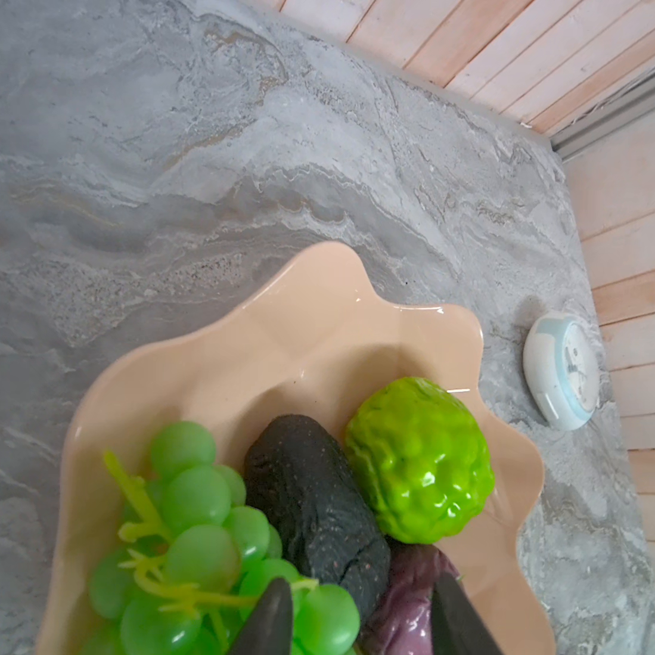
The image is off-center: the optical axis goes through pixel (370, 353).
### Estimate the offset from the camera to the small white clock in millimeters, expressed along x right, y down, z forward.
(179, 1, 361)

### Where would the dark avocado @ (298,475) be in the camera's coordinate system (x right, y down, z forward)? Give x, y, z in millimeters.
(-25, 40, 156)

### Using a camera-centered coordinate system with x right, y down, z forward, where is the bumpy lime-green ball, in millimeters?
(22, 28, 167)

